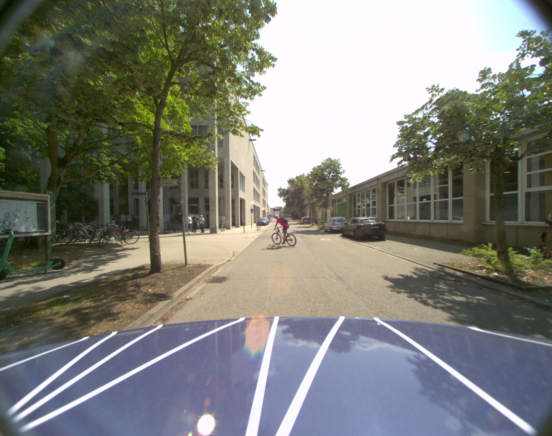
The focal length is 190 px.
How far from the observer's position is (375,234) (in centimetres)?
1152

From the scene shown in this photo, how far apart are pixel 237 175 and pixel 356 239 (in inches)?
854

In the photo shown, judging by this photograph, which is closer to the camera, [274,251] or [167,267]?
[167,267]

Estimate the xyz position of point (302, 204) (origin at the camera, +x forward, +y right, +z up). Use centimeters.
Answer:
(4433, 588, 350)

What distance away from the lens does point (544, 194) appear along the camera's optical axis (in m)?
6.53

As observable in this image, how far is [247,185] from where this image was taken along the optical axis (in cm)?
3606

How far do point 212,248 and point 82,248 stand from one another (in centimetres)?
620

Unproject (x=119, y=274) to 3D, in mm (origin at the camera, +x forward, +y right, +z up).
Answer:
(5518, -4483, -1542)

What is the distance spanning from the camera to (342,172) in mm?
20748

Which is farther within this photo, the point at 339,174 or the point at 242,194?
the point at 242,194

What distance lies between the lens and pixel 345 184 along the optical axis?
19.8m

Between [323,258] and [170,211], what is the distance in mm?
29093

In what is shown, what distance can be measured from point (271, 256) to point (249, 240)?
6022mm

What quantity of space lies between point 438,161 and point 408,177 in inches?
52.2

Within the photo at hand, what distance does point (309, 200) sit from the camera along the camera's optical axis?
3087 cm

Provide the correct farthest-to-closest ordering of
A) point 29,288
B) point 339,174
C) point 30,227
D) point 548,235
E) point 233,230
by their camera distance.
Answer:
point 233,230 → point 339,174 → point 548,235 → point 30,227 → point 29,288

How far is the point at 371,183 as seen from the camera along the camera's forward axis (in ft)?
58.3

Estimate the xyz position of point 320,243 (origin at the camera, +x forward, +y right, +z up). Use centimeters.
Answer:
(1228, 276, -148)

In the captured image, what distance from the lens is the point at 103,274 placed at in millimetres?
5484

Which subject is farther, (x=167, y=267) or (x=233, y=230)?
(x=233, y=230)

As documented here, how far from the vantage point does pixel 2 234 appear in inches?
199

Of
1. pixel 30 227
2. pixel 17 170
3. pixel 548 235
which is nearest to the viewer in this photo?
pixel 30 227

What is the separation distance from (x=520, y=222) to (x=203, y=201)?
99.2ft
